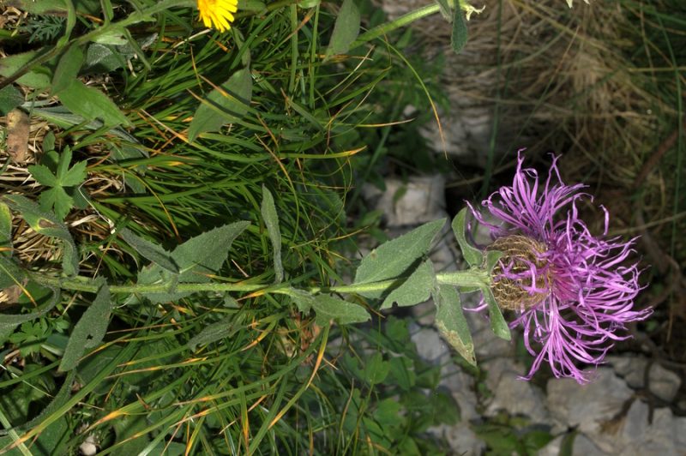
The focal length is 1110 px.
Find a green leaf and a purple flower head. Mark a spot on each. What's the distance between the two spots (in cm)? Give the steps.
Green leaf: pixel (273, 231), depth ≈ 28.6 cm
Purple flower head: pixel (559, 273), depth ≈ 29.8 cm
Offset across the image ≈ 7.7 cm
Depth offset = 29.8 - 28.6 = 1.2 cm
Straight-line distance = √(offset across the image² + depth offset²) = √(7.7² + 1.2²) = 7.8 cm
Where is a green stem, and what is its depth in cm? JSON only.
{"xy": [281, 289], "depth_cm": 29.3}
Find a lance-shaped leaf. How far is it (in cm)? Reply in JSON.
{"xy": [192, 261], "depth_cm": 29.2}
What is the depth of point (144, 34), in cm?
30.0
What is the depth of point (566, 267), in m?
0.296
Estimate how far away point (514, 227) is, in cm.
32.0
